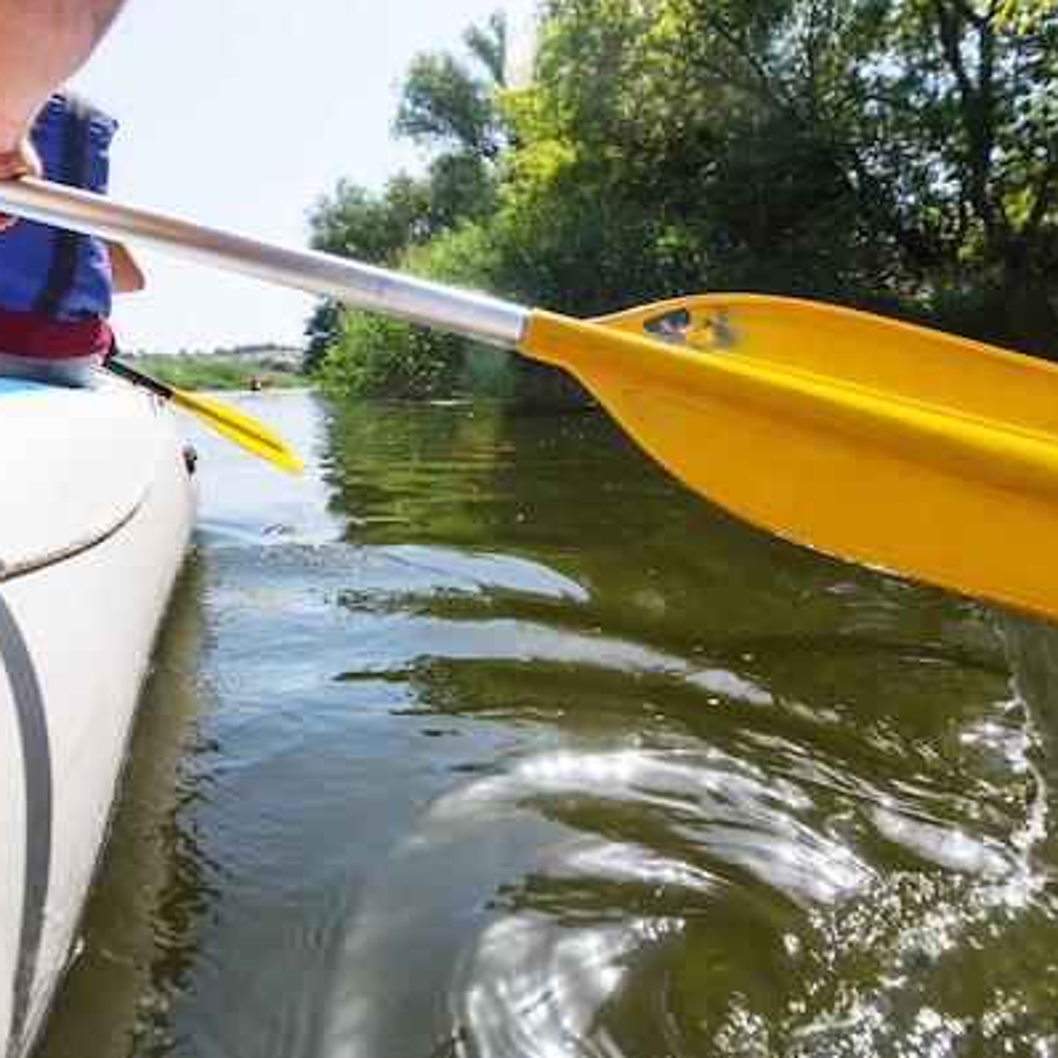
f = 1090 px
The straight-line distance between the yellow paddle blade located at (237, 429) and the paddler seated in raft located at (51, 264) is 1.0 m.
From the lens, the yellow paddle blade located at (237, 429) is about 3.0 m away.
